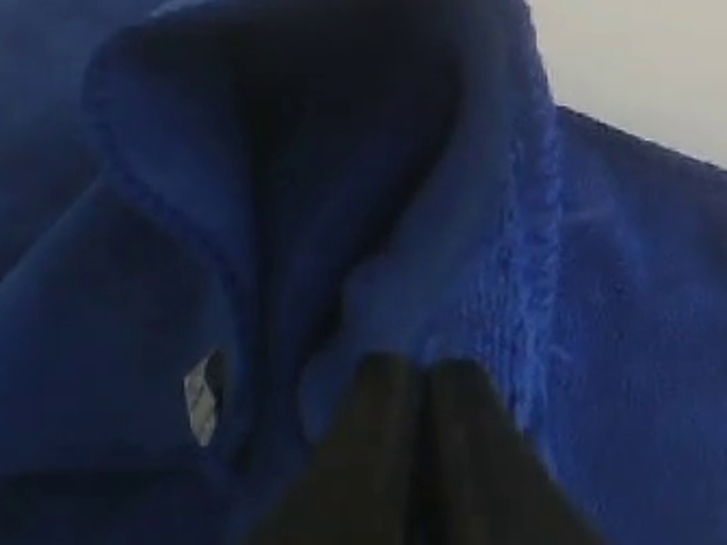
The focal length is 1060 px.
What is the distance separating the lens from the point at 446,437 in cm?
9.8

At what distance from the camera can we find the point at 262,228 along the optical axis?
22.1cm

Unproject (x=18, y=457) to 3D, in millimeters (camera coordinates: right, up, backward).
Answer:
(-80, -42, -260)

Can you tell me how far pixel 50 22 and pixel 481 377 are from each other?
0.757 ft

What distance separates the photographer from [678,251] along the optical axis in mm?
247

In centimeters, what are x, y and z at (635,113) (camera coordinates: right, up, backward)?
(6.8, 4.0, -26.4)

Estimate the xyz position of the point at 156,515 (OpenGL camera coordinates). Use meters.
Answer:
(-0.047, -0.055, -0.256)

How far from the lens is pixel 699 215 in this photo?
0.248 metres

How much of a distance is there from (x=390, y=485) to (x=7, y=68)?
0.248 metres

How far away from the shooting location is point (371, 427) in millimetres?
99

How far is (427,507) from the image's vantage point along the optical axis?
9.9cm

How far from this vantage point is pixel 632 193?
252mm

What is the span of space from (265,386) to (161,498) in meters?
0.046

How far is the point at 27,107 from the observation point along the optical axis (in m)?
0.298

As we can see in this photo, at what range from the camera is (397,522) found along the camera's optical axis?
0.086 m

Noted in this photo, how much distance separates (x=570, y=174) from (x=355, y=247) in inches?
2.81

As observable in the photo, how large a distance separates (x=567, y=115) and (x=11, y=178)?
150mm
